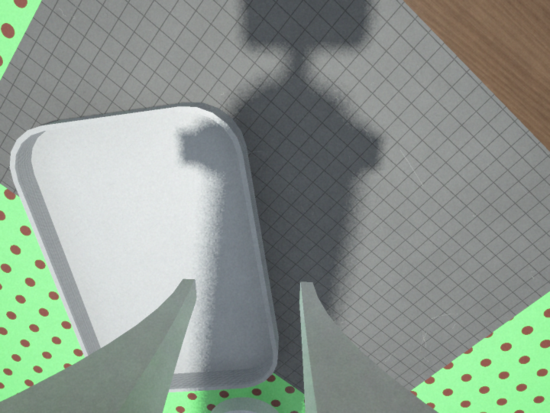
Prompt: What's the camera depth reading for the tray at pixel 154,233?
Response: 0.367 meters

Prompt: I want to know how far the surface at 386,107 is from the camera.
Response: 0.314 meters

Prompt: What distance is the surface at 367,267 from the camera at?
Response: 0.370 meters

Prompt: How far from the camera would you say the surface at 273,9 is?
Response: 0.292 meters

